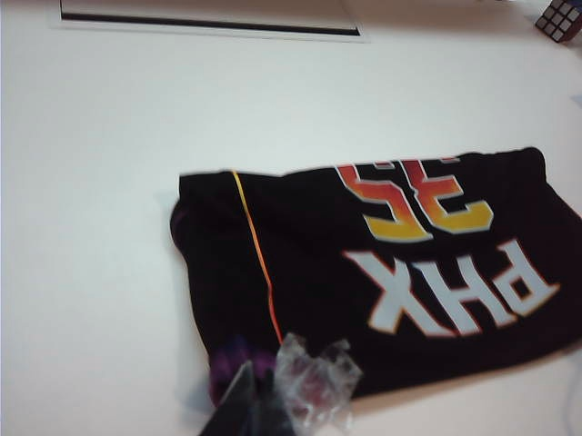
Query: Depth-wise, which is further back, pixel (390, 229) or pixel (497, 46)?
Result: pixel (497, 46)
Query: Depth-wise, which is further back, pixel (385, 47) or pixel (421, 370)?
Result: pixel (385, 47)
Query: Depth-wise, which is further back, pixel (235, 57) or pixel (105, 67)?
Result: pixel (235, 57)
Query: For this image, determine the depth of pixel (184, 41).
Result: 48.2 centimeters
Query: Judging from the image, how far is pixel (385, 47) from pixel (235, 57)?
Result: 23.0 centimeters
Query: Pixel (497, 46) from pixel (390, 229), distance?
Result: 49.8 centimeters
